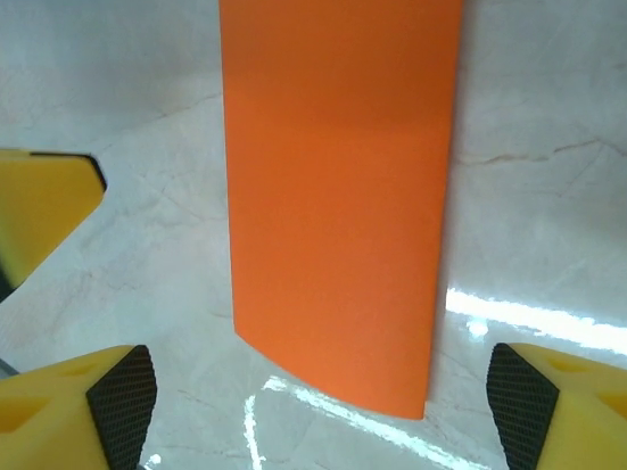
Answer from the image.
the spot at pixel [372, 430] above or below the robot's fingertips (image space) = Below.
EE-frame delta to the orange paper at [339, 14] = Right by 0.6 cm; up by 6.3 cm; forward by 8.3 cm.
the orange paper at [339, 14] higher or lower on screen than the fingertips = Higher.
